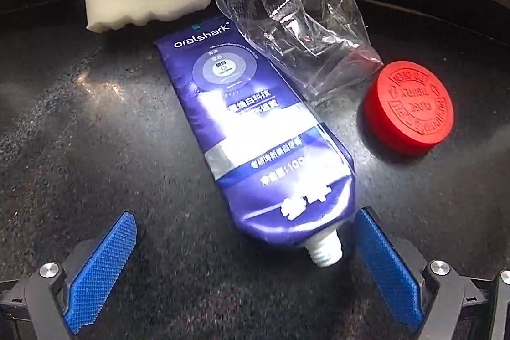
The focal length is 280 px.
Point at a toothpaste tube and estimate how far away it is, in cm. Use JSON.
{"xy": [282, 172], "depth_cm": 10.6}
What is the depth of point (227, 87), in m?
0.129
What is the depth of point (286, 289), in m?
0.106
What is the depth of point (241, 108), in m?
0.122
